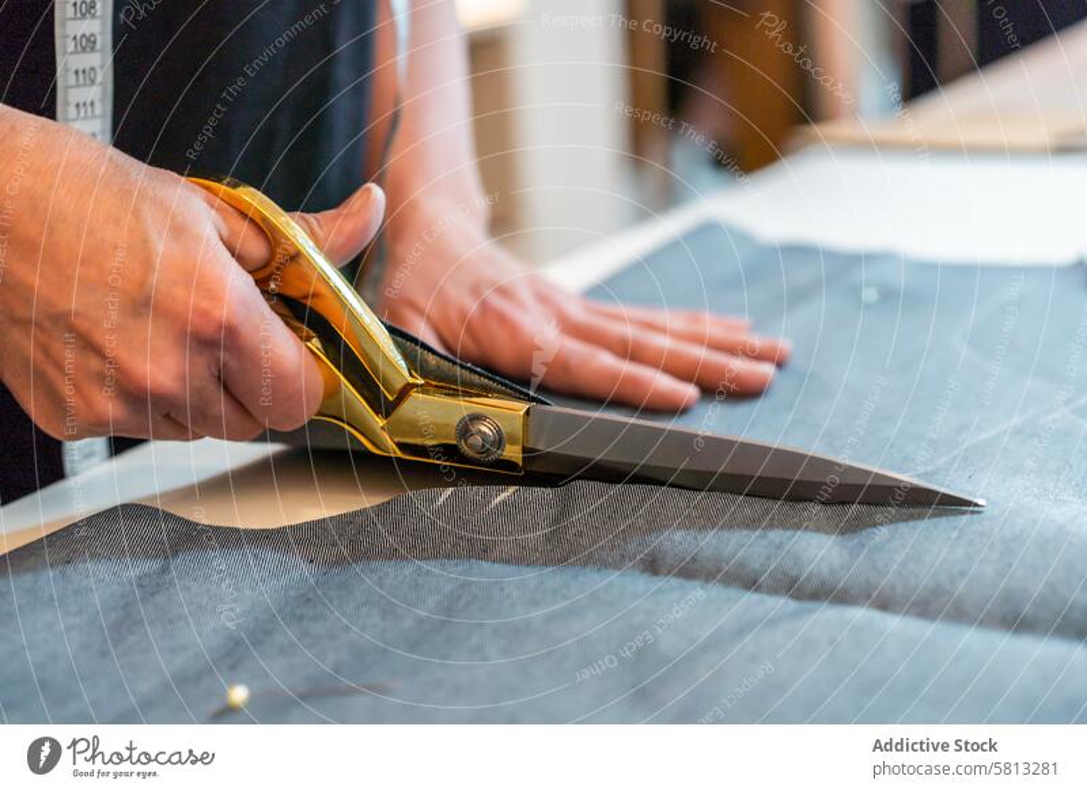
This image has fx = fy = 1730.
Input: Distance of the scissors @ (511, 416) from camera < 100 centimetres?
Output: yes
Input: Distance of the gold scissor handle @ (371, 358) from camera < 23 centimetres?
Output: no
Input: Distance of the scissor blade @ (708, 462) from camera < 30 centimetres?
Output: no
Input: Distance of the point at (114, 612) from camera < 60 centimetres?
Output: yes
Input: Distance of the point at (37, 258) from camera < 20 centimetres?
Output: no
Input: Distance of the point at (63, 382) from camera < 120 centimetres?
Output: yes
